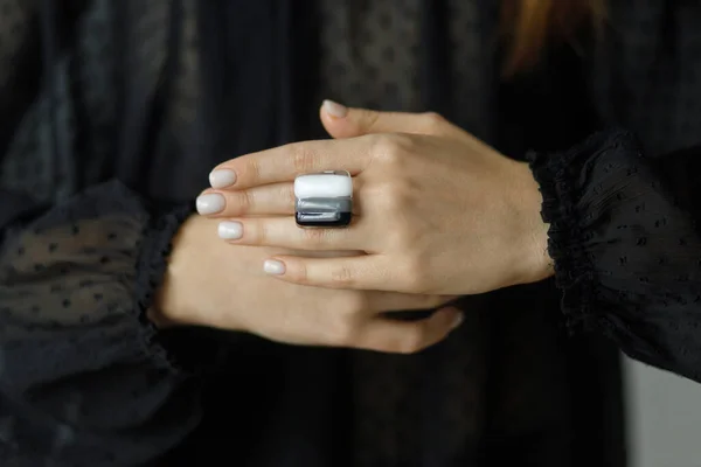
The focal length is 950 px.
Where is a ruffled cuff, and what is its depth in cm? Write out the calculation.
Pixel: (580, 220)
Edges: (575, 329), (582, 143)
Size in the image = sqrt((582 - 575)^2 + (329 - 143)^2) = 186 px
Actual size ≈ 9.8 cm
Distance from the camera = focal length * actual size / size in the image = 950 * 9.8 / 186 = 50.1 cm
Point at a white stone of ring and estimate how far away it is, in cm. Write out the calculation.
Pixel: (324, 186)
Edges: (295, 187), (352, 183)
Size in the image = sqrt((352 - 295)^2 + (187 - 183)^2) = 57 px
Actual size ≈ 2.8 cm
Distance from the camera = focal length * actual size / size in the image = 950 * 2.8 / 57 = 46.7 cm
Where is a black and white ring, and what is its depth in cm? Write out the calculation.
Pixel: (324, 200)
Edges: (295, 211), (352, 188)
Size in the image = sqrt((352 - 295)^2 + (211 - 188)^2) = 61 px
Actual size ≈ 3.1 cm
Distance from the camera = focal length * actual size / size in the image = 950 * 3.1 / 61 = 48.3 cm
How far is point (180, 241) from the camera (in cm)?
52.1
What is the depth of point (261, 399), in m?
0.586
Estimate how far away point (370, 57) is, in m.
0.570
